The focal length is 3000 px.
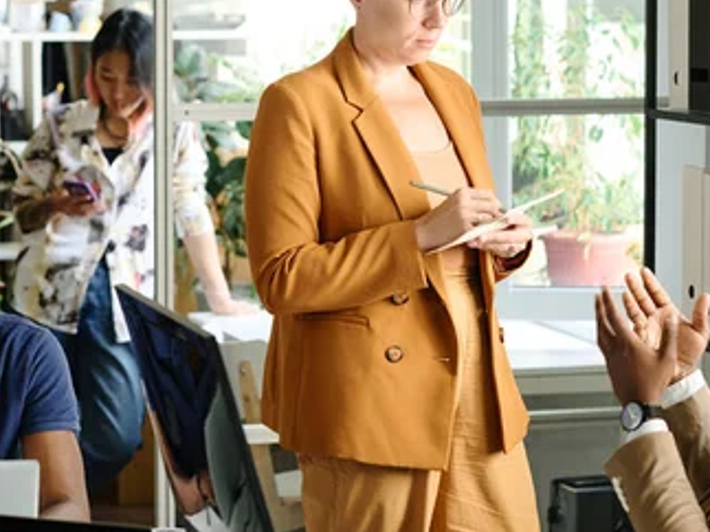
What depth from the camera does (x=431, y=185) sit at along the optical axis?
5190 millimetres

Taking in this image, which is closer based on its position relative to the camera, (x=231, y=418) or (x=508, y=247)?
(x=231, y=418)

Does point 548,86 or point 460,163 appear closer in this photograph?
point 460,163

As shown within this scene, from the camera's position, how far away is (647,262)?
22.5 feet

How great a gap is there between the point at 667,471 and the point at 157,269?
3021 millimetres

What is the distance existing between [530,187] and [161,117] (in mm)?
1092

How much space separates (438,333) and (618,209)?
2.50 m

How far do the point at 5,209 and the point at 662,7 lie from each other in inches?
127

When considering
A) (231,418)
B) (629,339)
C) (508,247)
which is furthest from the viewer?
(508,247)

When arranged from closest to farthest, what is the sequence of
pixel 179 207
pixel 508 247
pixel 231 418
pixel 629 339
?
1. pixel 231 418
2. pixel 629 339
3. pixel 508 247
4. pixel 179 207

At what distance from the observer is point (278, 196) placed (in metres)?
5.12

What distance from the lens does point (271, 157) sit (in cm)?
515

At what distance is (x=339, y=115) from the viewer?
204 inches

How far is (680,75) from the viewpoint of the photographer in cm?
664

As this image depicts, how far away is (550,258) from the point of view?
757 centimetres

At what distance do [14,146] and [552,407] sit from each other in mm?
4240

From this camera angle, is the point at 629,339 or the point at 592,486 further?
the point at 592,486

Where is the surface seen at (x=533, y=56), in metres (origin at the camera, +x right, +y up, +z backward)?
(0.44, 0.52, -7.43)

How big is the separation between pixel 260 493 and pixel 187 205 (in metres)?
3.73

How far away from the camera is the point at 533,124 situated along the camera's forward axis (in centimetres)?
750

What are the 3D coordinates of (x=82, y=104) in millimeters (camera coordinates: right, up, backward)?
(-706, 419, -7768)

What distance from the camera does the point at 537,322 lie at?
7.61m

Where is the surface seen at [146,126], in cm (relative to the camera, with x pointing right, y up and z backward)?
(-52, 35, -750)
